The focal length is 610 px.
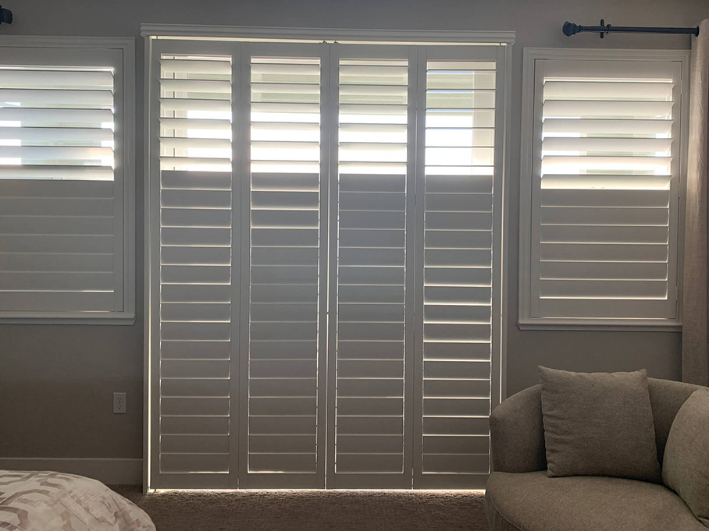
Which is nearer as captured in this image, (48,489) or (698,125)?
(48,489)

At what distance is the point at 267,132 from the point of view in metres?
2.91

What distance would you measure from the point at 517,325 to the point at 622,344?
536 millimetres

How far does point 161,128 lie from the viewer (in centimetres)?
291

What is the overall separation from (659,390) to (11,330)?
297 cm

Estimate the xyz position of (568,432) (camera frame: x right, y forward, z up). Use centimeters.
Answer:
(79, 222, -61)

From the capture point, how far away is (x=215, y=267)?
293 centimetres

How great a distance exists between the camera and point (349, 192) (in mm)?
2910

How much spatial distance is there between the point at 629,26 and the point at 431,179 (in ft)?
4.02

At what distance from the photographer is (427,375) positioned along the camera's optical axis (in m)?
2.95

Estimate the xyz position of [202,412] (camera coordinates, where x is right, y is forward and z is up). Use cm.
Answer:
(-73, 297, -71)

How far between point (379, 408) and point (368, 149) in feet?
4.10

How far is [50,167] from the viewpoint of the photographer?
9.76 feet

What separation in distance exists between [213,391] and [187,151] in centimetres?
117

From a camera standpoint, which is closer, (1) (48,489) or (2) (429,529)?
(1) (48,489)

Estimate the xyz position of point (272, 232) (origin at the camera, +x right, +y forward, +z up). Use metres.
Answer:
(-0.39, 2.92, 0.16)

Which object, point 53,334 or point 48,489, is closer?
point 48,489

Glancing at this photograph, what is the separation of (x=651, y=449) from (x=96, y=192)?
2665 millimetres

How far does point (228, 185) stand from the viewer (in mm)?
2921

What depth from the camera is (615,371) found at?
305 centimetres

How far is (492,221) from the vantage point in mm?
2909
